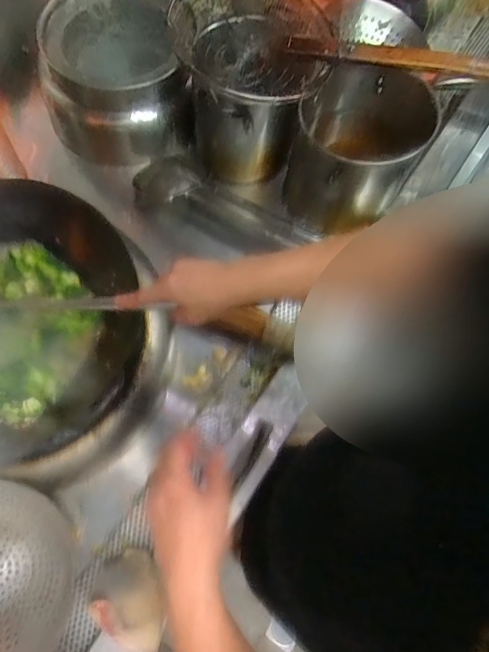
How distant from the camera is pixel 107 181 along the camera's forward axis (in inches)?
39.62

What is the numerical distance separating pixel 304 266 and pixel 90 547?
55.8cm

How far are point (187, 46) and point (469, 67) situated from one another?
51.2 cm

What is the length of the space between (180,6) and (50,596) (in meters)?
1.035

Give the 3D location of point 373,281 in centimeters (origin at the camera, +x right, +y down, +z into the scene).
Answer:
(13.1, -4.2, 44.9)

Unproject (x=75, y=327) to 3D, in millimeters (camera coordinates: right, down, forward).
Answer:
(-288, 7, 628)

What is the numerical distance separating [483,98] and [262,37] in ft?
1.777

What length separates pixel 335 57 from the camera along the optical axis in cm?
80.3

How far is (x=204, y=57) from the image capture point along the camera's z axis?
32.01 inches

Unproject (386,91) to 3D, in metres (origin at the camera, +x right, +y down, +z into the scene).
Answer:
(0.248, -0.421, 0.825)

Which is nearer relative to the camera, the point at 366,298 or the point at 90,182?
the point at 366,298

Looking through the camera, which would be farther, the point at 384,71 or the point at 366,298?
the point at 384,71

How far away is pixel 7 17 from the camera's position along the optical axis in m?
0.966

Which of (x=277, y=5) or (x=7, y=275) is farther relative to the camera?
(x=277, y=5)

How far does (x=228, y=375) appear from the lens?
2.449 ft

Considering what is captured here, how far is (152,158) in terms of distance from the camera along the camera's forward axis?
0.957 metres

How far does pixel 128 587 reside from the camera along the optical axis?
0.528 m

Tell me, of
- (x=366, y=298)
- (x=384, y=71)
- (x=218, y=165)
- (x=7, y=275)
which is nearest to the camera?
(x=366, y=298)

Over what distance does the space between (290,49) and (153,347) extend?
591 mm

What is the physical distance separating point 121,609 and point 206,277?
1.586 feet

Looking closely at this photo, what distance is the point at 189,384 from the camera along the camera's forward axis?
741mm

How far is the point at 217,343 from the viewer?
0.772 m

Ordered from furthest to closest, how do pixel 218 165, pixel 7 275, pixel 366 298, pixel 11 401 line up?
pixel 218 165, pixel 7 275, pixel 11 401, pixel 366 298
